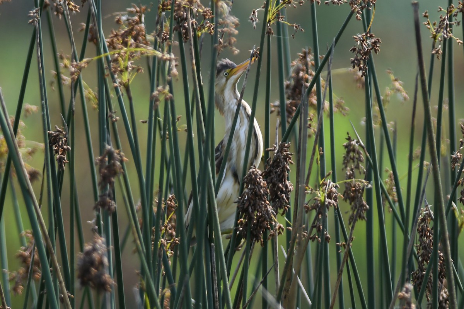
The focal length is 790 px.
Question: Give me a length estimate for the dried seed cluster at column 354, row 183. Reply in plain English.
Answer: The longest measurement of the dried seed cluster at column 354, row 183 is around 13.5 centimeters.

Question: How wide should I open the fingers to get around the dried seed cluster at column 354, row 183? Reply in plain English.
Answer: A gripper closing on the dried seed cluster at column 354, row 183 needs an opening of about 3.5 centimeters.

Question: How far into the scene is the green reed stem at column 377, row 191, counting from the camera? Reply in plain English.
Answer: In camera coordinates, the green reed stem at column 377, row 191 has a depth of 115.2 centimeters.

Question: I want to know how far the dried seed cluster at column 354, row 183 is from the green reed stem at column 377, row 191. Reply in plain English.
Answer: A straight line from the dried seed cluster at column 354, row 183 to the green reed stem at column 377, row 191 would be 6.1 centimeters long.

